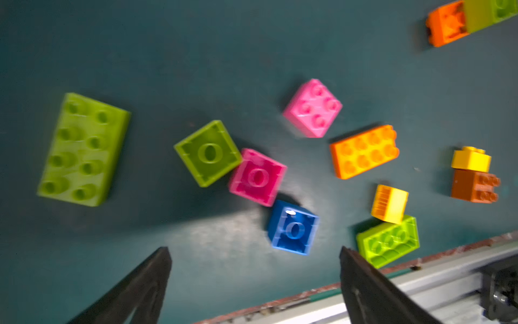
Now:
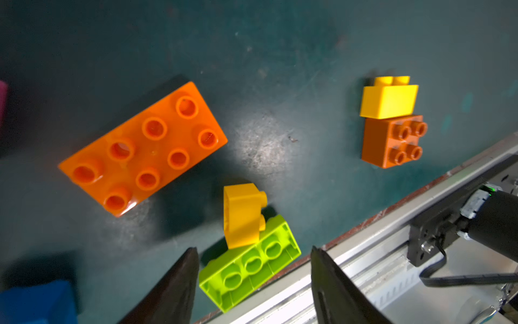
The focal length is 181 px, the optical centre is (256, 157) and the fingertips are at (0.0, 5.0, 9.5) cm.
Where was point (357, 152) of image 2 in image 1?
[447, 191]
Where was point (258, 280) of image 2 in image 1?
[390, 255]
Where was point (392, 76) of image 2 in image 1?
[474, 147]
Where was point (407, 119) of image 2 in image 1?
[485, 173]
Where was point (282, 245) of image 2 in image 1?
[406, 235]
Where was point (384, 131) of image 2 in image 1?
[471, 177]
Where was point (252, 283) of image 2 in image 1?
[386, 257]
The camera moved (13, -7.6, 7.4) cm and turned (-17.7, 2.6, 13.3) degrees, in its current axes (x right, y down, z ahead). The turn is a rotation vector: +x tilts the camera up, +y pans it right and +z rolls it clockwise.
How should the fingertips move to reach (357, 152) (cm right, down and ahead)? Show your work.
Match in image 1: (447, 191)
Lens distortion: small
Corrected for the turn = (447, 191) rotated by (17.7, -2.6, -13.3) degrees = (431, 92)
Parallax in x = 431 - 357 = 74 px
Pixels from centre = 431 - 256 = 175 px
Depth = (focal length * move right - pixels from centre * move ahead) / parallax = (181 * 13 - 175 * 7.4) / 74 = (2353 - 1295) / 74 = 1058 / 74 = 14.3 cm
Right of the camera = (x - centre x) * depth / focal length = (357 - 256) * 14.3 / 181 = 8.0 cm
Down from the camera = (y - centre y) * depth / focal length = (152 - 157) * 14.3 / 181 = -0.4 cm
Offset = (right, down, depth) - fingertips = (8.0, -0.4, 14.3) - (0.0, 5.0, 9.5) = (8.0, -5.4, 4.8) cm
Between the fingers? no
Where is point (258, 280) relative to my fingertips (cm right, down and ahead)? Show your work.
Match in image 1: (390, 255)
Lens distortion: small
Corrected for the turn = (390, 255) rotated by (17.7, -2.6, -13.3) degrees = (378, 162)
Parallax in x = 378 - 258 = 120 px
Pixels from centre = 378 - 256 = 122 px
Depth = (focal length * move right - pixels from centre * move ahead) / parallax = (181 * 13 - 122 * 7.4) / 120 = (2353 - 902.8) / 120 = 1450.2 / 120 = 12.1 cm
Right of the camera ≈ 0.1 cm
Down from the camera ≈ 7.7 cm
Offset = (right, down, depth) - fingertips = (0.1, 7.7, 12.1) - (0.0, 5.0, 9.5) = (0.1, 2.7, 2.6) cm
Between the fingers? no
